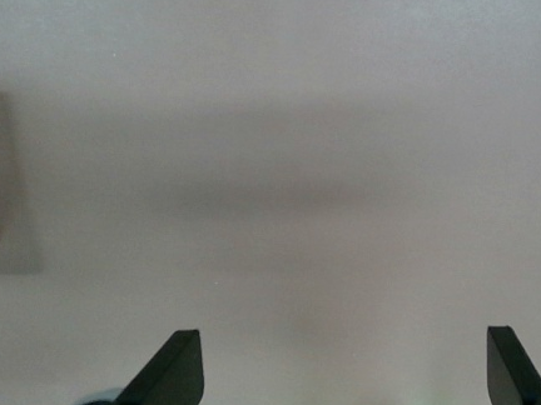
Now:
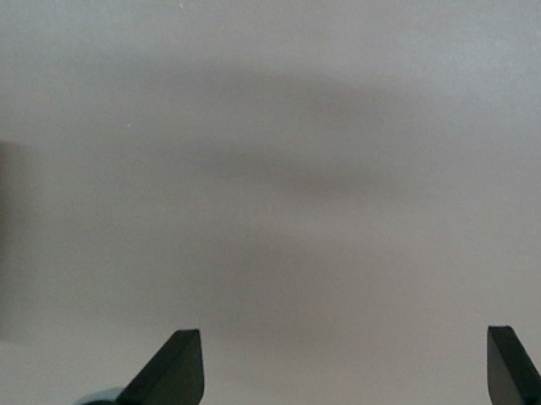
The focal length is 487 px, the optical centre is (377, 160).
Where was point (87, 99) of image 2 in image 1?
[74, 37]
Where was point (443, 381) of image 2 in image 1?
[434, 235]
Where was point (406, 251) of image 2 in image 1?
[379, 121]
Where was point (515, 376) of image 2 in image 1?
on the gripper
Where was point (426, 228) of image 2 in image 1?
[393, 96]
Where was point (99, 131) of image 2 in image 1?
[91, 64]
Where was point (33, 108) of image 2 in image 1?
[28, 54]
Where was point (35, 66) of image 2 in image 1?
[23, 15]
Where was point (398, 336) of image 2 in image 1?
[387, 201]
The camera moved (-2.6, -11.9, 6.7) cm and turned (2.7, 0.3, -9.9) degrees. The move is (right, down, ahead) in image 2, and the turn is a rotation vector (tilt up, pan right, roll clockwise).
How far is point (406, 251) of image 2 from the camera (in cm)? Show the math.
Same point in image 1: (379, 121)
Lens distortion: small
Without the rotation = (379, 121) rotated by (-2.7, -0.3, 9.9) degrees = (381, 145)
Disparity in y = 145 − 251 = -106 px
Pixels from centre = 145 − 160 = -15 px
Depth = (focal length × move down − pixels from centre × move ahead) / disparity = (487 × (-11.9) − (-15) × 6.7) / (-106) = (-5795.3 − (-100.5)) / (-106) = -5694.8 / (-106) = 53.7 cm
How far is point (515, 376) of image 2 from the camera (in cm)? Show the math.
Same point in image 1: it moves with the camera, so can't triangulate
Depth ≈ 11.9 cm
